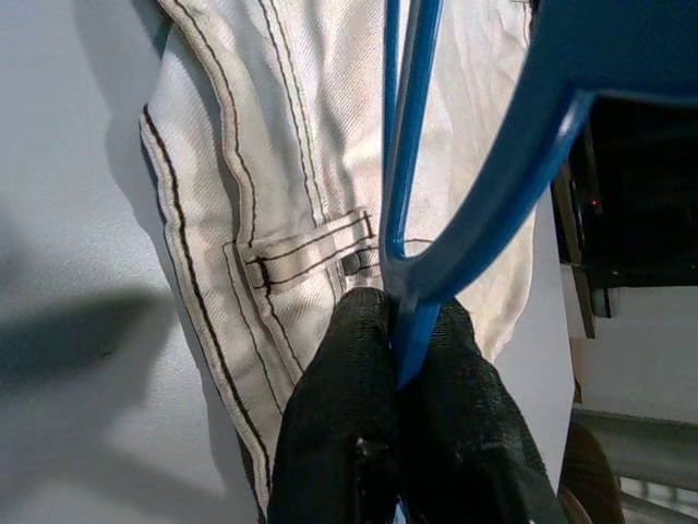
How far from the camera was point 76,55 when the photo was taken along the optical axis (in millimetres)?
100

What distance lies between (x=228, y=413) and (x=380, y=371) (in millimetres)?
74

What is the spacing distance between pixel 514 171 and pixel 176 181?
8.4 centimetres

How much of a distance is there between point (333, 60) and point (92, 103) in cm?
8.2

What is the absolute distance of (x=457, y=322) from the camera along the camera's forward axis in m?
0.076

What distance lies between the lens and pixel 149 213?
0.362 ft

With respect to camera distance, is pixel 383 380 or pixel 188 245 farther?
pixel 188 245

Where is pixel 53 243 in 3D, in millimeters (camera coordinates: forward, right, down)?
(95, -63, -3)

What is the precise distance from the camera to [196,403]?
117mm

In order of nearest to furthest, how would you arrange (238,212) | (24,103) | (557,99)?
(557,99) < (24,103) < (238,212)

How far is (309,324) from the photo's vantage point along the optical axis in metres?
0.135

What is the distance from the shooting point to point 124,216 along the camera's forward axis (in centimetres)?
10.7

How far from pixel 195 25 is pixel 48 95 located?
39mm

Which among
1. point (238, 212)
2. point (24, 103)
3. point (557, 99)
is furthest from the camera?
point (238, 212)

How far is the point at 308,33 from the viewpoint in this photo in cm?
14.5

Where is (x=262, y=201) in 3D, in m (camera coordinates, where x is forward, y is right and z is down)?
(0.130, -0.025, -0.016)

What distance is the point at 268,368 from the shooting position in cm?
12.9

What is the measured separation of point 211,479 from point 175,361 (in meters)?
0.034

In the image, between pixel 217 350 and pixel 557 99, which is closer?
pixel 557 99

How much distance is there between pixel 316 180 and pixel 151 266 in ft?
0.210

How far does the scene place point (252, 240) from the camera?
12.7 centimetres

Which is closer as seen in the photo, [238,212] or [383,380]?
[383,380]

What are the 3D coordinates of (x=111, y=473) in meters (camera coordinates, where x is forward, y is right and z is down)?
(0.101, -0.053, 0.049)
